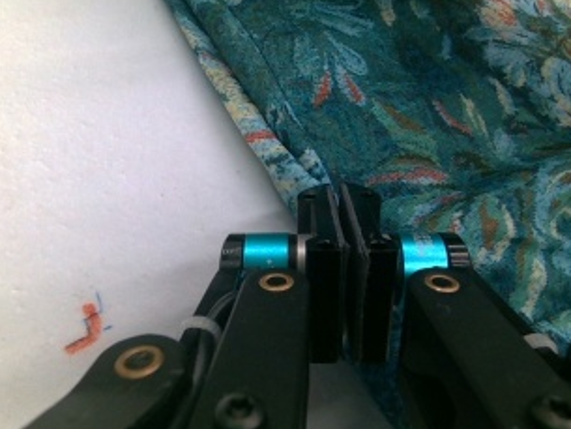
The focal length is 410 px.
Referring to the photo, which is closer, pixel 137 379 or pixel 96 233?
pixel 137 379

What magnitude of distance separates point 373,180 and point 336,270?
4.3 centimetres

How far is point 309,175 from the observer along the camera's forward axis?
10.9 centimetres

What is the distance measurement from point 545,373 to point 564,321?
0.065 m

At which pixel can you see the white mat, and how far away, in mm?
[43, 132], 120 mm

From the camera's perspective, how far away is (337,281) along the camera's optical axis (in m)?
0.081

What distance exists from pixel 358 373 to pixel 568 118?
0.443ft

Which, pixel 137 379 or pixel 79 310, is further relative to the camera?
pixel 79 310

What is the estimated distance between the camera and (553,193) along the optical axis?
0.394ft

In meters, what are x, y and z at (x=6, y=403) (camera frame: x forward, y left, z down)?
(0.087, 0.059, 0.040)

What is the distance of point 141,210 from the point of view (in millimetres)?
113

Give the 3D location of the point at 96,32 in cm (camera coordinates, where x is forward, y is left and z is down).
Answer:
(14.2, 6.5, -6.3)

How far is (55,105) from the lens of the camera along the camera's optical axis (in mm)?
125

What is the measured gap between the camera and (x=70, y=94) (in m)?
0.128

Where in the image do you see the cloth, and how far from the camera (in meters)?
(502, 132), 0.142 meters

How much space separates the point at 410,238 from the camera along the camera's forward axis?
0.082 meters

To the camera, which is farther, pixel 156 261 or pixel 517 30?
pixel 517 30

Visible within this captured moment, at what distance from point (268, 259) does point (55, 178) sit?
0.070 meters

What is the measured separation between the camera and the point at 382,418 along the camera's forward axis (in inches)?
3.53
